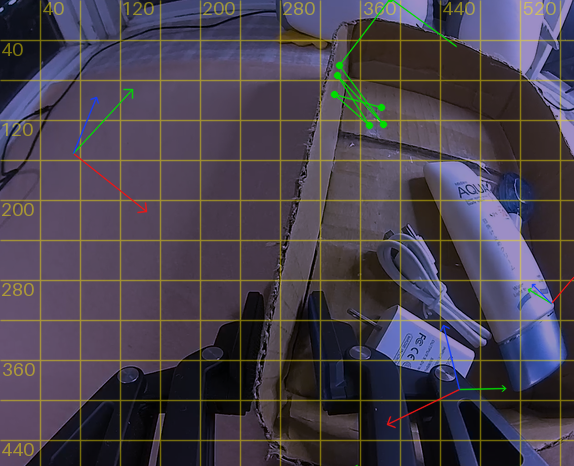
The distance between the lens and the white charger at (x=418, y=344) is 98 mm.
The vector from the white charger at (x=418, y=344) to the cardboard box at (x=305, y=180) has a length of 79 mm.
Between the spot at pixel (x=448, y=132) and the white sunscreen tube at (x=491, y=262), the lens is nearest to the white sunscreen tube at (x=491, y=262).
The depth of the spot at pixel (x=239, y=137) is 189 mm.
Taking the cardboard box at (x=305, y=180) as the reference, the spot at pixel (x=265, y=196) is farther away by 70 mm.
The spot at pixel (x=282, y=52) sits 248 mm from the camera.
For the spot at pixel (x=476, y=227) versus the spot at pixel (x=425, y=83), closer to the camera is the spot at pixel (x=476, y=227).
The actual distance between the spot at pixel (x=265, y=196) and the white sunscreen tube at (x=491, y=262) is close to 132 mm.
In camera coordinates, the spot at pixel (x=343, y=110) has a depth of 190 mm.
